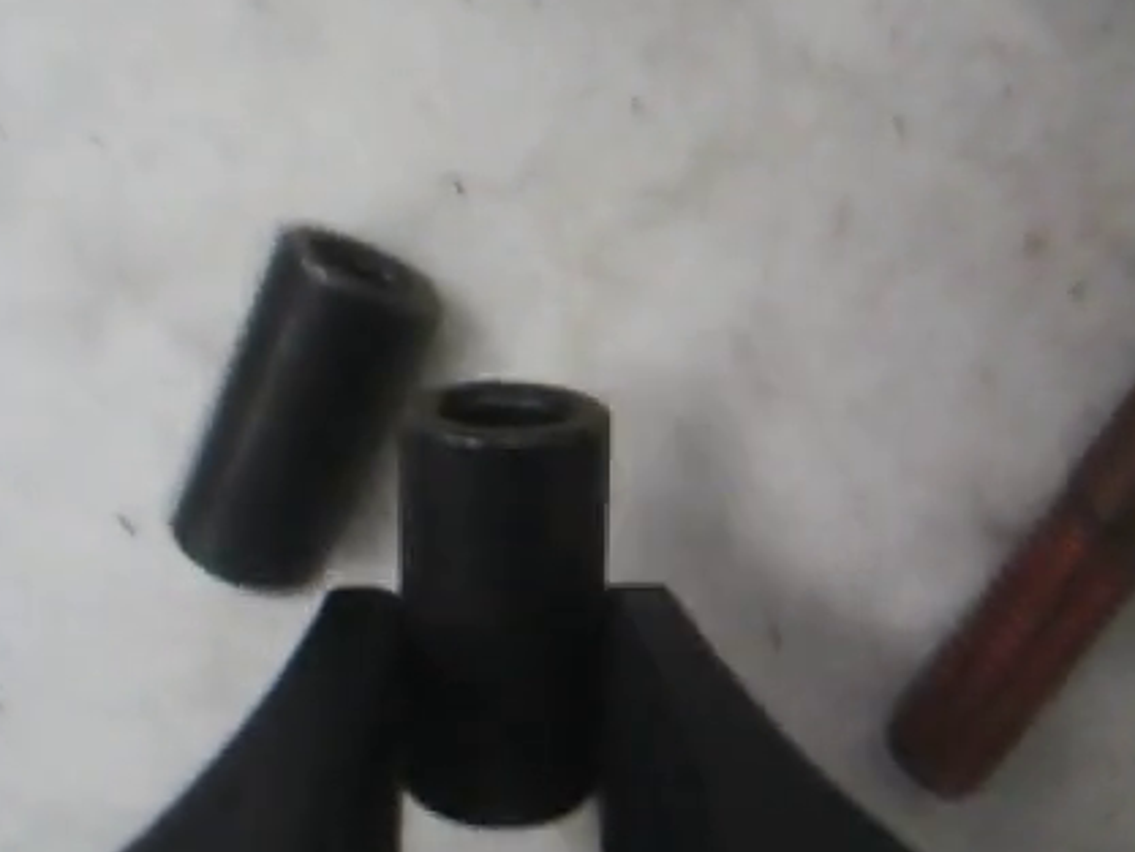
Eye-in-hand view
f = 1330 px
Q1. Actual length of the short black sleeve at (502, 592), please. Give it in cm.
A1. 4

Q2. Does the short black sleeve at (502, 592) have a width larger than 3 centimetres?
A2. no

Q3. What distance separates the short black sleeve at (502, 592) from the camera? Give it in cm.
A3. 11

